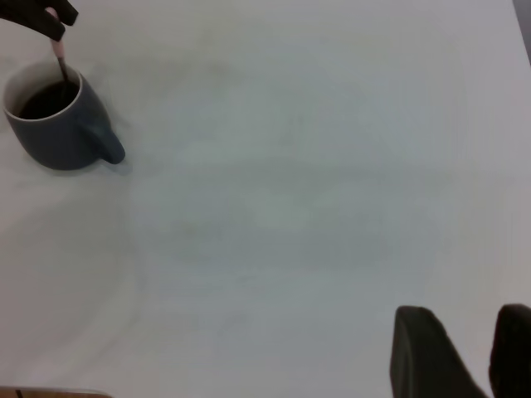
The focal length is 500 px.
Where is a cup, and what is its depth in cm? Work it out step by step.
Position in the image: (67, 140)
Opposite edges: (19, 141), (100, 100)
Apparent span = sqrt((100 - 19)**2 + (141 - 100)**2) = 91 px
Real span ~ 9.1 cm
Distance = focal length * real span / apparent span = 500 * 9.1 / 91 = 50.0 cm
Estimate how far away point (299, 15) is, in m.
0.69
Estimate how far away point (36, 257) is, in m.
0.52
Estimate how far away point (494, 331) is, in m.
0.48
